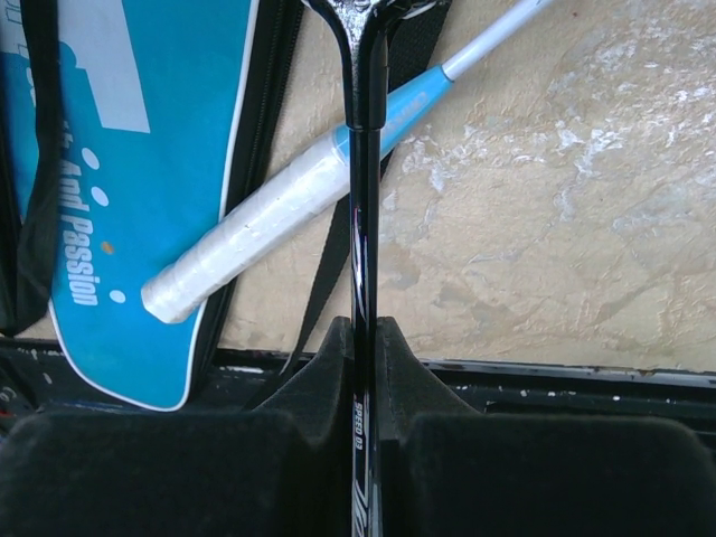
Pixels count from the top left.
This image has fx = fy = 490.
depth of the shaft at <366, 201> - 11.3 centimeters.
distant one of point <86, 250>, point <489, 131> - Point <86, 250>.
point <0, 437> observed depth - 54.0 centimeters.
